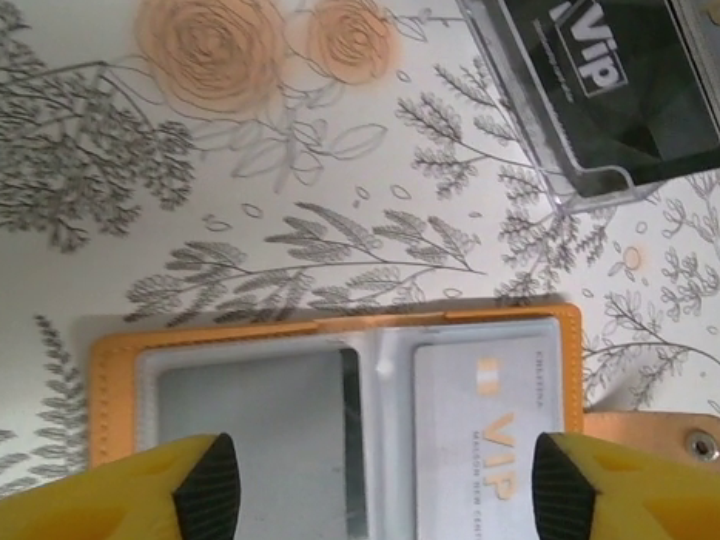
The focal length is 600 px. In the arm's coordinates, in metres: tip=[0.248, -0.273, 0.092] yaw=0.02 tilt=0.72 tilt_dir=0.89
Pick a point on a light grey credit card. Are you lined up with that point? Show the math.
Light grey credit card: pixel (486, 440)
Where the gripper would land, going straight down: (253, 395)
Offset right in the picture: about 0.074 m
Offset up in the picture: about -0.021 m
Picture right, in the arm's axes = (cos(yaw), sin(yaw)) = (cos(0.02), sin(0.02)) = (1.000, 0.020)
Picture up, in the arm's axes = (-sin(yaw), cos(yaw)) = (-0.020, 1.000)
Move = offset right * picture right + offset up * picture up = 0.074 * (1.000, 0.020) + (-0.021) * (-0.020, 1.000) = (0.074, -0.020) m
New position = tip + move = (0.248, -0.273) + (0.074, -0.020) = (0.322, -0.293) m
Distance to move = sqrt(0.074^2 + (-0.020)^2) = 0.077 m
Lined up (within 0.02 m)? 0.077 >= 0.02, so no
